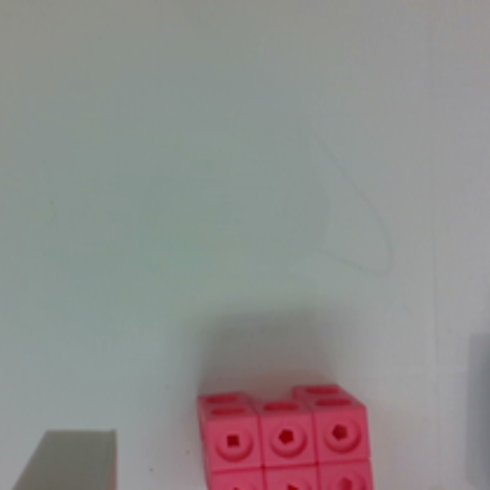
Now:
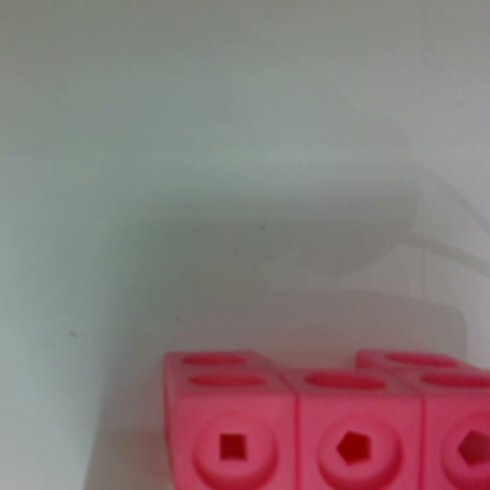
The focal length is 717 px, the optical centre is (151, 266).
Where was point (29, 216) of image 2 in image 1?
[72, 244]
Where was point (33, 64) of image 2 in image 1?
[73, 107]
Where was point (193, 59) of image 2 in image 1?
[217, 98]
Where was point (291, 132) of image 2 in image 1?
[309, 160]
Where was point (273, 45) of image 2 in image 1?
[289, 82]
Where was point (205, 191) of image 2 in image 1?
[230, 216]
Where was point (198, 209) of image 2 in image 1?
[224, 233]
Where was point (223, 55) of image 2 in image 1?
[244, 92]
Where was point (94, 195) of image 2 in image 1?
[130, 223]
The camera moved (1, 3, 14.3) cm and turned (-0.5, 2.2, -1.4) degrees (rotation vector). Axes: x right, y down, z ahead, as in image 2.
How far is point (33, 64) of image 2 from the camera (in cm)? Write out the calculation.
Match in image 1: (73, 107)
Lens distortion: small
With the camera's turn undone = (73, 107) rotated by (0.5, -2.2, 1.4) degrees = (49, 97)
Shift in y = 97 - 64 = 33 px
Pixels from centre = 97 - 266 = -169 px
Depth = (focal length × move down - pixels from centre × move ahead) / shift = (717 × 3 - (-169) × 14.3) / 33 = (2151 - (-2416.7)) / 33 = 4567.7 / 33 = 138.4 cm
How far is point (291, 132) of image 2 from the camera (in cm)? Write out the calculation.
Match in image 1: (309, 160)
Lens distortion: small
With the camera's turn undone = (309, 160) rotated by (0.5, -2.2, 1.4) degrees = (283, 158)
Shift in y = 158 - 132 = 26 px
Pixels from centre = 158 - 266 = -108 px
Depth = (focal length × move down - pixels from centre × move ahead) / shift = (717 × 3 - (-108) × 14.3) / 26 = (2151 - (-1544.4)) / 26 = 3695.4 / 26 = 142.1 cm
